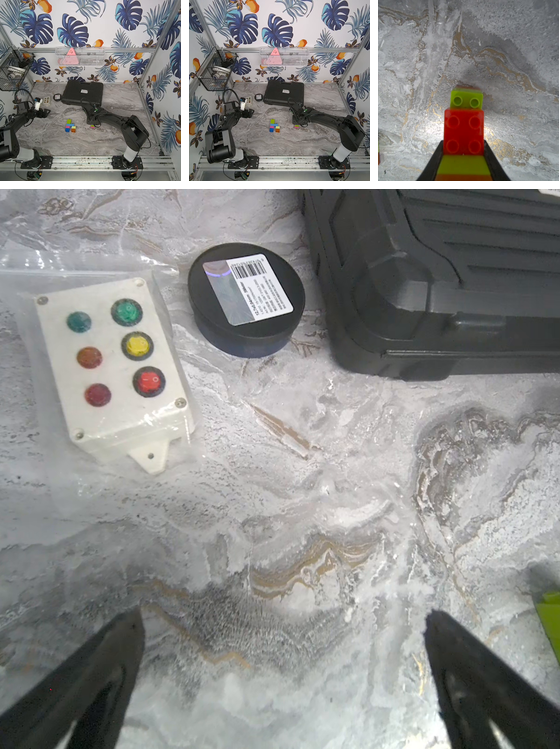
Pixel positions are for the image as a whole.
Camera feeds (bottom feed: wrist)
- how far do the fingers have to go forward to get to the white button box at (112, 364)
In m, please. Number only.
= 0.103
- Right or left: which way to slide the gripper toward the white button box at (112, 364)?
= left
